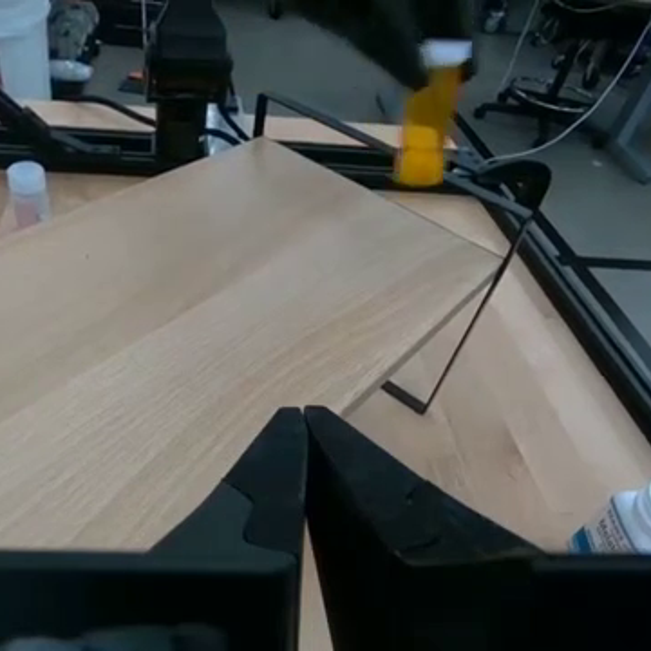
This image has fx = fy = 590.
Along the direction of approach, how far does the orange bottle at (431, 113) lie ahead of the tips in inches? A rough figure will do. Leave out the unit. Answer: 7
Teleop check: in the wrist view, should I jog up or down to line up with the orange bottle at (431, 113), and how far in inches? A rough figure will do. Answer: 2 up
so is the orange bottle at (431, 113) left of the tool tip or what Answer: No.
